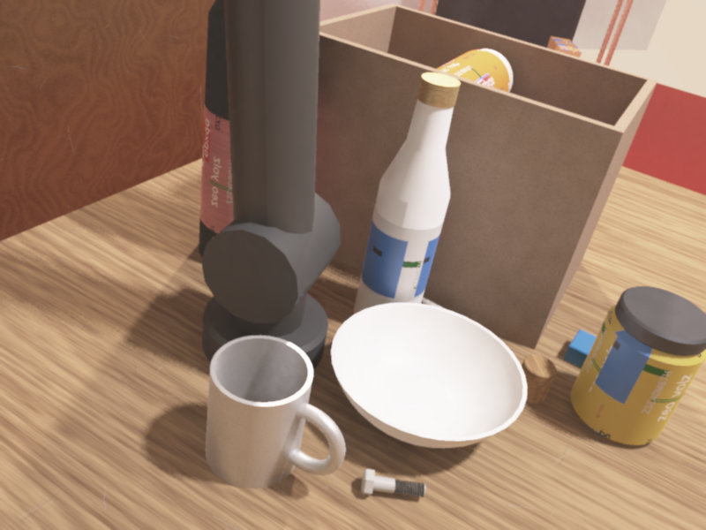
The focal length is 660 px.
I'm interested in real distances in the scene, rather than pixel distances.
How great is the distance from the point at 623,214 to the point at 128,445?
2.372 feet

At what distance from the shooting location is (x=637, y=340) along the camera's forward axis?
0.50 meters

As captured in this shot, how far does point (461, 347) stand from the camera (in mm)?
573

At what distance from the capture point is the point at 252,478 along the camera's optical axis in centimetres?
44.2

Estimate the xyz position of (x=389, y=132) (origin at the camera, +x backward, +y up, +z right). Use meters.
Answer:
(-0.605, 0.121, 0.033)

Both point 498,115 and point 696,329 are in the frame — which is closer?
point 696,329

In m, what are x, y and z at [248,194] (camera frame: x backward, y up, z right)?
(-0.462, 0.049, -0.073)

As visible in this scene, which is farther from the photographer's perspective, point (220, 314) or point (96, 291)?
point (96, 291)

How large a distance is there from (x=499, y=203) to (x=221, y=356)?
0.926ft

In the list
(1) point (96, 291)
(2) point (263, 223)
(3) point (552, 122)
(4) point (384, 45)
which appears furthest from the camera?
(4) point (384, 45)

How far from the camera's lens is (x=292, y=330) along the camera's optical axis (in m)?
0.53

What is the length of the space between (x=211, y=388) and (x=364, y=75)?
317mm

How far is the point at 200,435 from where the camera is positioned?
0.48 metres

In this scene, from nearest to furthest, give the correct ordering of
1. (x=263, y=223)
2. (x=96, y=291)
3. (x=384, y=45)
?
(x=263, y=223), (x=96, y=291), (x=384, y=45)

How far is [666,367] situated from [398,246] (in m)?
0.22

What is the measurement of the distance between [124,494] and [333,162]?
356 millimetres

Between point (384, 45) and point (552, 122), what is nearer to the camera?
point (552, 122)

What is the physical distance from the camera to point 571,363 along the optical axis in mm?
618

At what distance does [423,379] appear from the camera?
1.840 ft

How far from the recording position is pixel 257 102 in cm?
42.6

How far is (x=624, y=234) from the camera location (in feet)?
2.83

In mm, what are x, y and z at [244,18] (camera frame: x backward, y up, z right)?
(-401, 149, -65)

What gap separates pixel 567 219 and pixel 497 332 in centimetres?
13.8
